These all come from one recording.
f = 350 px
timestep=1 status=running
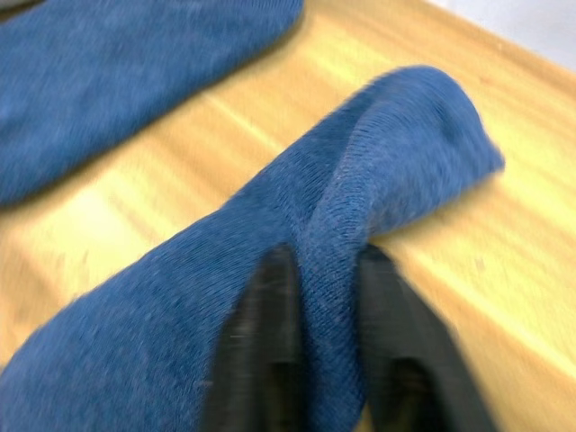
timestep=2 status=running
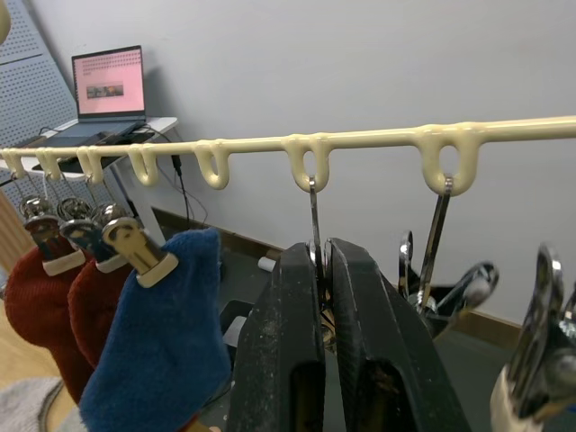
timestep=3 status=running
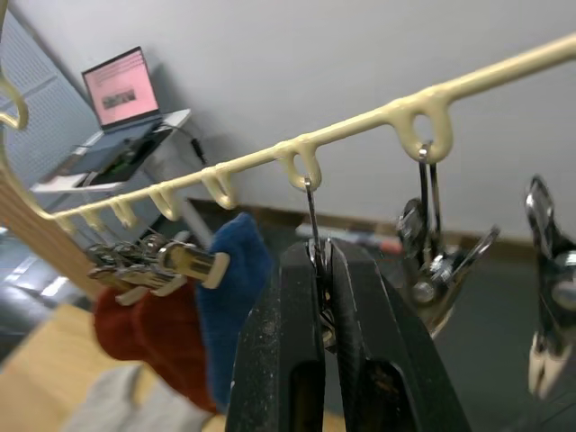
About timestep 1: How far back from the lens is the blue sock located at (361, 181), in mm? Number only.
95

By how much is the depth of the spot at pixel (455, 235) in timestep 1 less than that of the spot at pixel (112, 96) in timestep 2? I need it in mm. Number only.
1099

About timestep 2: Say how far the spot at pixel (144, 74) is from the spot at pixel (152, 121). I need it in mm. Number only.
220

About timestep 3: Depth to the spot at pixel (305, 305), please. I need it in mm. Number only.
69

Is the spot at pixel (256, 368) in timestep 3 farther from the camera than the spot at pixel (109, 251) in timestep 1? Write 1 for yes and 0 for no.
0

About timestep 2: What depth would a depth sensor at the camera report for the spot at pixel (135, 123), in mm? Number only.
1139

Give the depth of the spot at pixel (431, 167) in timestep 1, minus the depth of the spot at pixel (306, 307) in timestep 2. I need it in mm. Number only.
42

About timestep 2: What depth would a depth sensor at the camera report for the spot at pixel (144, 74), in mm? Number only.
1233

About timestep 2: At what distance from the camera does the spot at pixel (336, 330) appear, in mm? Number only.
77

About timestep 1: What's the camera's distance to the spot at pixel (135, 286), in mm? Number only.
97

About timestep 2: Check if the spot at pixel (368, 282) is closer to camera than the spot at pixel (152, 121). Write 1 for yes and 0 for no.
1

